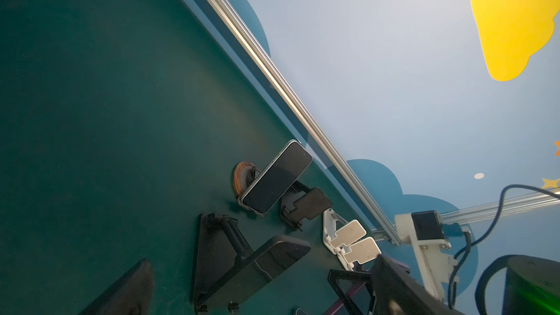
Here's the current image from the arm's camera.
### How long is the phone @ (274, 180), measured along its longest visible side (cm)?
Around 14.3 cm, longest side.

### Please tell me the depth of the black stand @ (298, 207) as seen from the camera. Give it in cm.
Looks like 46.3 cm.

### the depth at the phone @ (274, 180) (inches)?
Looks like 15.4 in.

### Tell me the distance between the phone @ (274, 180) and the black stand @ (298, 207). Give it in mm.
Best guess: 112 mm.

